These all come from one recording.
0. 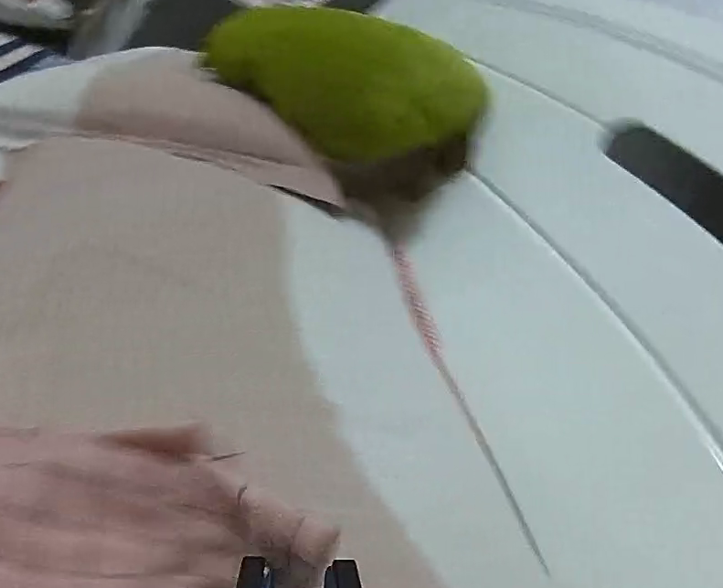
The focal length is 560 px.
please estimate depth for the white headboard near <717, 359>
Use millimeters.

I'd say 353mm.

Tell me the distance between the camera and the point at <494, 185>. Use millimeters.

607mm.

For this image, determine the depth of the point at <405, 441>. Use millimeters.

Roughly 371mm.

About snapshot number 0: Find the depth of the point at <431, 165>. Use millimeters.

Roughly 656mm.

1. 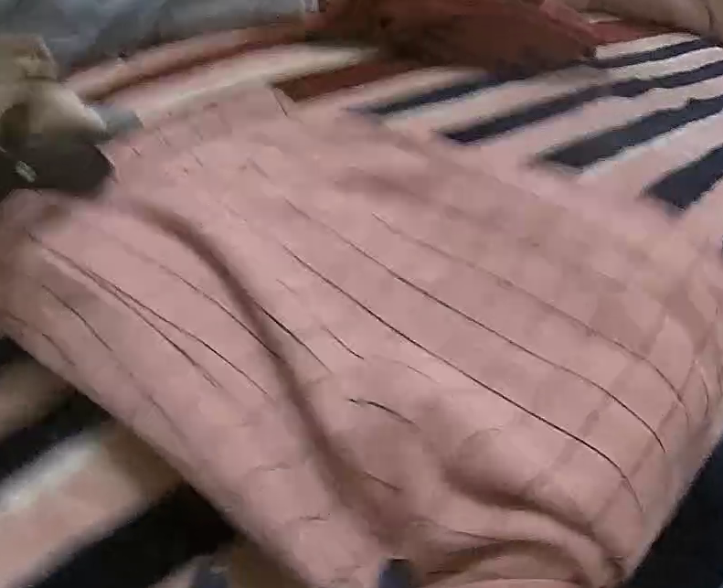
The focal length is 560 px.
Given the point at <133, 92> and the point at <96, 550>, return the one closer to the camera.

The point at <96, 550>, it seems.

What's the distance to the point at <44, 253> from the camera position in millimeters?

The point at <44, 253> sits about 189mm away.

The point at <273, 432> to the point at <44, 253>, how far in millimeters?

118mm

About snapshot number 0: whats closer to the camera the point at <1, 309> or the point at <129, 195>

The point at <1, 309>, by the look of it.

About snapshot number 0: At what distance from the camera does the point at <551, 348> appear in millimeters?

It's 461mm away.

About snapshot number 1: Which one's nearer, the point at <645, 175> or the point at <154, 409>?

The point at <154, 409> is nearer.

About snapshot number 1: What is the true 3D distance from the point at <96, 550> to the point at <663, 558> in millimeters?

Approximately 191mm.

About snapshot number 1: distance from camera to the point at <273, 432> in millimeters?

Approximately 147mm.

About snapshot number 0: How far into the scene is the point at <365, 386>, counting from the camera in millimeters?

The point at <365, 386> sits about 404mm away.

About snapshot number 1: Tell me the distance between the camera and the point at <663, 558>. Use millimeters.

I'd say 157mm.

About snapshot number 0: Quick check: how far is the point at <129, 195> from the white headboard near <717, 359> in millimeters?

It's about 467mm.

